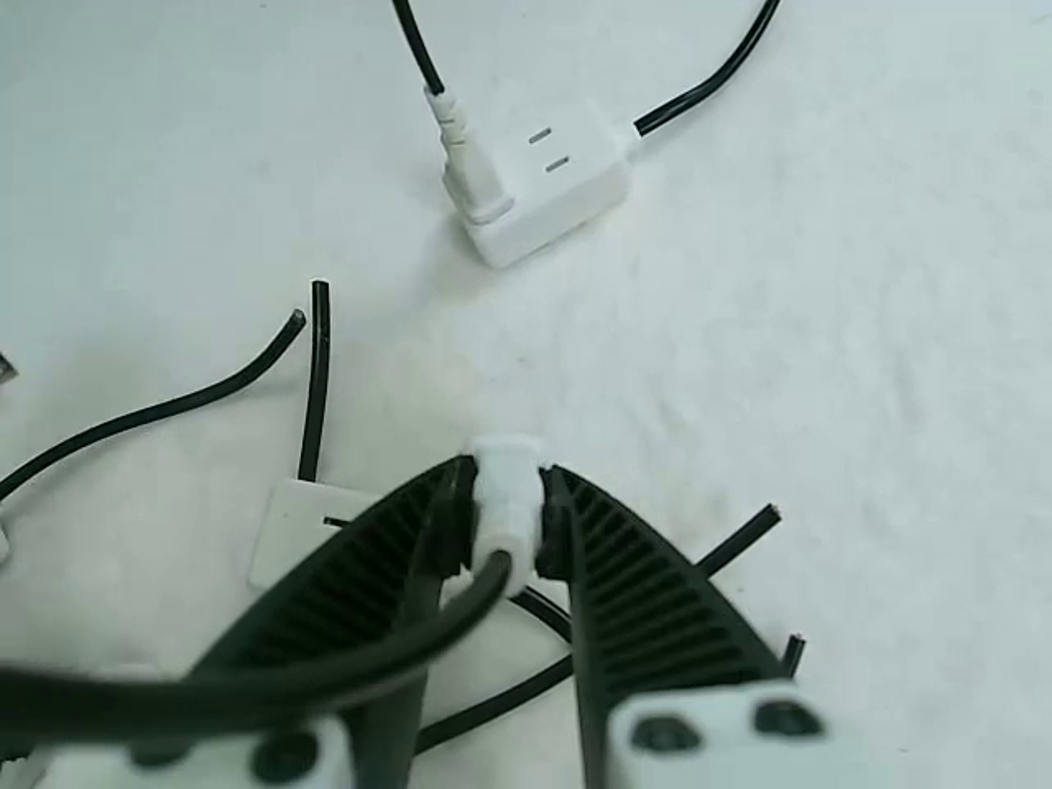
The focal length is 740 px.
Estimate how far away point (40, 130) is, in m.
0.302
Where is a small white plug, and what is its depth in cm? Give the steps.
Location: (507, 502)
Edges: (475, 515), (541, 515)
Size in pixels = 541 - 475 = 66 px
True size ≈ 1.1 cm
Distance from the camera = focal length · true size / size in pixels = 740 · 1.1 / 66 = 12.3 cm
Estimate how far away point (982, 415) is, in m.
0.172
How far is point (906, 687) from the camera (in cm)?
15.8
